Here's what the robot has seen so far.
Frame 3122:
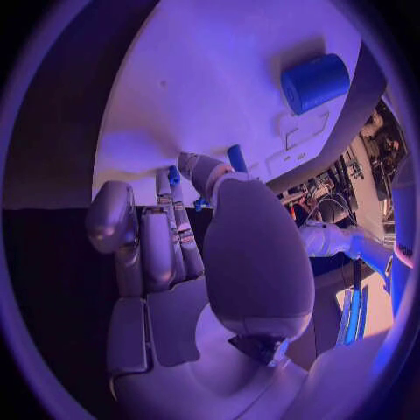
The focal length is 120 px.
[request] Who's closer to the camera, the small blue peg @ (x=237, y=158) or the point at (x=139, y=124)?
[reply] point at (x=139, y=124)
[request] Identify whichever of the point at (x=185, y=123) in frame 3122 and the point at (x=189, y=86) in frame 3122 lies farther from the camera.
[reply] point at (x=185, y=123) in frame 3122
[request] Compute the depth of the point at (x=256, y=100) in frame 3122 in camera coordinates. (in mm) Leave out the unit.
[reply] 81
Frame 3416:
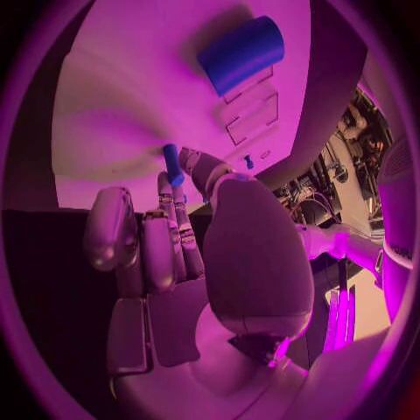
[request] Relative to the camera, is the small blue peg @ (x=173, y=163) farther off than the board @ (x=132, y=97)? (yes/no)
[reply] Yes.
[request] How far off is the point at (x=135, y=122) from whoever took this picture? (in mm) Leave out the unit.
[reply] 86
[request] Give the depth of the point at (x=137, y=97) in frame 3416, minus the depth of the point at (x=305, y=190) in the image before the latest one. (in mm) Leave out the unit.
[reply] -1084
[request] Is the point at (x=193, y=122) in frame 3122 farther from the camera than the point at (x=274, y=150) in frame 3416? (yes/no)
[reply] No.
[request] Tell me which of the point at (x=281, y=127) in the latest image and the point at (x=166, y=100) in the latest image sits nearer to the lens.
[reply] point at (x=166, y=100) in the latest image
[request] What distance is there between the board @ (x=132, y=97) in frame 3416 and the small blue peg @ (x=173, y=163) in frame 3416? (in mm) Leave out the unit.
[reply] 63
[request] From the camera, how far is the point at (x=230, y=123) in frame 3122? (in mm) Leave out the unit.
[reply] 101
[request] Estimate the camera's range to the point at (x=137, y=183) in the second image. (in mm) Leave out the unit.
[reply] 163
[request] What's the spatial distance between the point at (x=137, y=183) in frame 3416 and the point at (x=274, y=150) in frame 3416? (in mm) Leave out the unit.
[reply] 276
